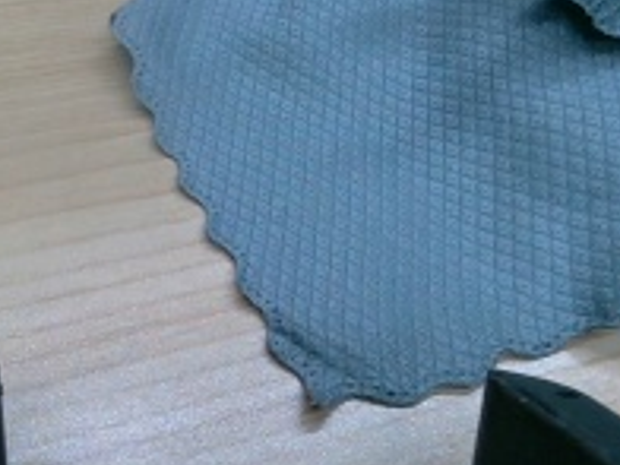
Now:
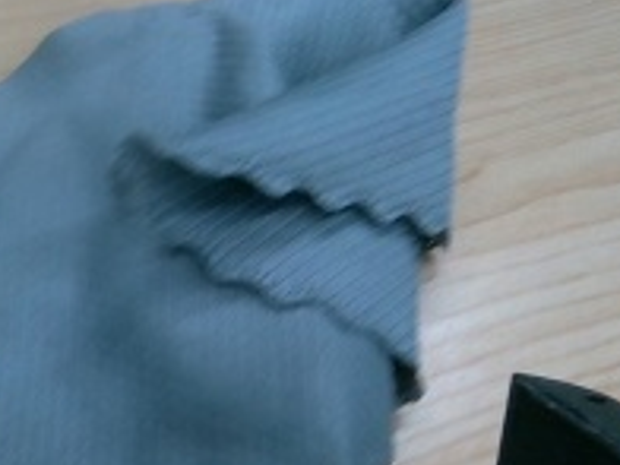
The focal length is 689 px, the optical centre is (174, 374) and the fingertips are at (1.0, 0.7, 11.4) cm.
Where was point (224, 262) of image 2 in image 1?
[611, 20]
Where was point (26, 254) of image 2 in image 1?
[362, 32]
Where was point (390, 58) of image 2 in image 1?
out of view
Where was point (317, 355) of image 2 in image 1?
out of view
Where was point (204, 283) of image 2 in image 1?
[576, 48]
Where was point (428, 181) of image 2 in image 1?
out of view
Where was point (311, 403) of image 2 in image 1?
out of view
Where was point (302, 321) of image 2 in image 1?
out of view
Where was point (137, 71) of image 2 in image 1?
out of view
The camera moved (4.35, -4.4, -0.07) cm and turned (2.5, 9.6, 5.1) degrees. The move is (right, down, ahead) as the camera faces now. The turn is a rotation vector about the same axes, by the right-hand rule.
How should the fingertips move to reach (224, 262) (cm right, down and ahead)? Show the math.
Same point in image 1: (611, 20)
Lens distortion: small
Without the rotation = (611, 20) rotated by (-2.5, -9.6, -5.1) degrees = (429, 55)
Parallax in y = 55 - 262 = -207 px
Pixels from centre = 55 - 374 = -319 px
Depth = (focal length · move down - pixels from centre · move ahead) / parallax = (689 · (-4.4) - (-319) · (-0.07)) / (-207) = (-3031.6 - 22.33) / (-207) = -3053.93 / (-207) = 14.8 cm
Right of the camera = (x - centre x) · depth / focal length = (224 - 174) · 14.8 / 689 = 1.1 cm
Down from the camera = (y - centre y) · depth / focal length = (262 - 374) · 14.8 / 689 = -2.4 cm
Offset = (right, down, depth) - fingertips = (1.1, -2.4, 14.8) - (1.0, 0.7, 11.4) = (0.1, -3.1, 3.4) cm
Would closing now pinch that exact spot? no
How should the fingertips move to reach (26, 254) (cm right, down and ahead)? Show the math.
Same point in image 1: (362, 32)
Lens distortion: small
Without the rotation = (362, 32) rotated by (-2.5, -9.6, -5.1) degrees = (212, 68)
Parallax in x = 212 - 26 = 186 px
Pixels from centre = 212 - 174 = 38 px
Depth = (focal length · move right - pixels from centre · move ahead) / parallax = (689 · 4.35 - 38 · (-0.07)) / 186 = (2997.15 - (-2.66)) / 186 = 2999.81 / 186 = 16.1 cm
Right of the camera = (x - centre x) · depth / focal length = (26 - 174) · 16.1 / 689 = -3.5 cm
Down from the camera = (y - centre y) · depth / focal length = (254 - 374) · 16.1 / 689 = -2.8 cm
Offset = (right, down, depth) - fingertips = (-3.5, -2.8, 16.1) - (1.0, 0.7, 11.4) = (-4.5, -3.5, 4.7) cm
Would closing now pinch that exact spot? no
